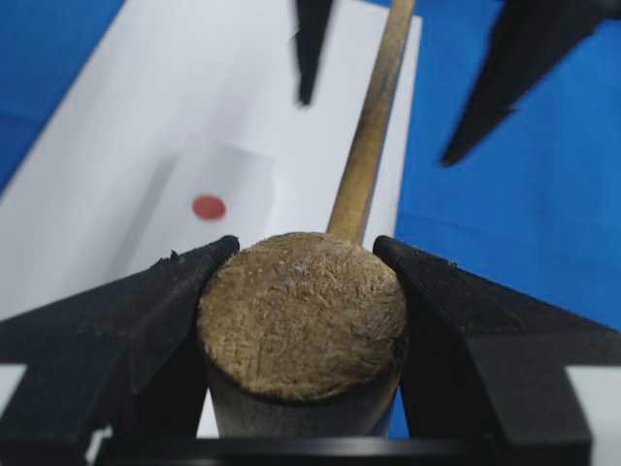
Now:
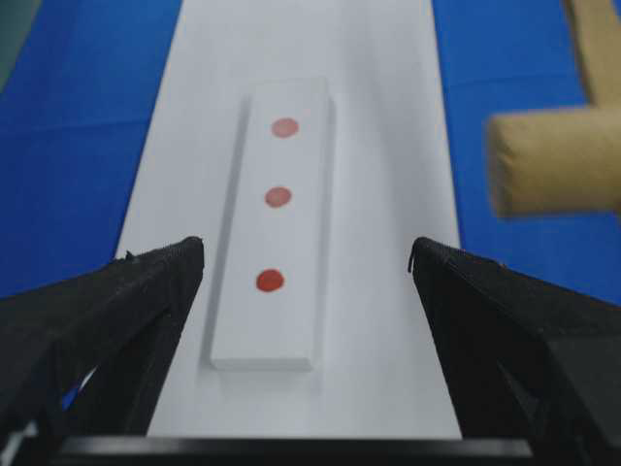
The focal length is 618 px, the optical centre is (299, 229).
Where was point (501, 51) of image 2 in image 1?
[459, 200]
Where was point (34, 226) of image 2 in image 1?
out of view
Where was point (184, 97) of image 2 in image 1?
[99, 111]
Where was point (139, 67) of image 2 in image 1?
[56, 47]
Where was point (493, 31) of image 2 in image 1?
[458, 173]
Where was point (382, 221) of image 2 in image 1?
hidden
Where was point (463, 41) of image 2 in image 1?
[425, 171]
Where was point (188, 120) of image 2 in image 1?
[93, 143]
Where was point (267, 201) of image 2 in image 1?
hidden
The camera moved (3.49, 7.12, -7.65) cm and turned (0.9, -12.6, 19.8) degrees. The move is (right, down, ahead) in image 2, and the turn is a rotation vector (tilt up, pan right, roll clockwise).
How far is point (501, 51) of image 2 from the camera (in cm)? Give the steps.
In image 1: (459, 200)
Lens distortion: small
With the camera's turn undone = (459, 200) rotated by (-0.9, 12.6, -19.8) degrees = (592, 126)
Shift in x = 592 - 501 = 91 px
Pixels from centre = 592 - 299 = 293 px
Depth = (focal length * move right - pixels from centre * move ahead) / shift = (618 * 3.49 - 293 * (-7.65)) / 91 = (2156.82 - (-2241.45)) / 91 = 4398.27 / 91 = 48.3 cm
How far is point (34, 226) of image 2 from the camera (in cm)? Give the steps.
In image 1: out of view, so can't triangulate
Depth by eye: about 45.7 cm
